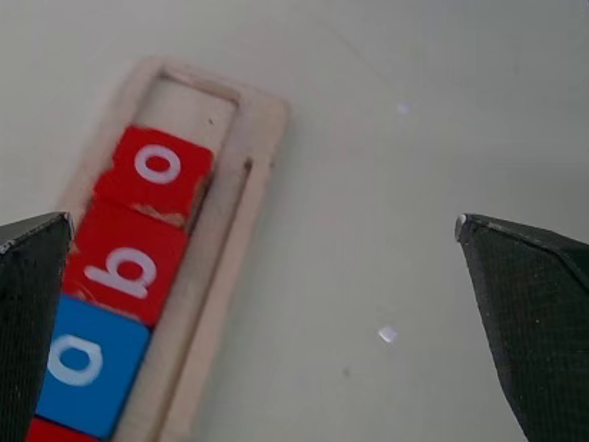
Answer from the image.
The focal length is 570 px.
If the robot was trying to centre the red block at (159, 175), did its aim overshoot to the right?
A: yes B: no
Answer:
A
Scanning this photo from bottom to top, which do you reach first, the blue block at (97, 346) or the red block at (159, 175)?
A: the blue block B: the red block
Answer:
A
Taking the top-left corner as the origin, which would have the minimum y pixel coordinate, the red block at (159, 175) or the blue block at (97, 346)?
A: the red block B: the blue block
Answer:
A
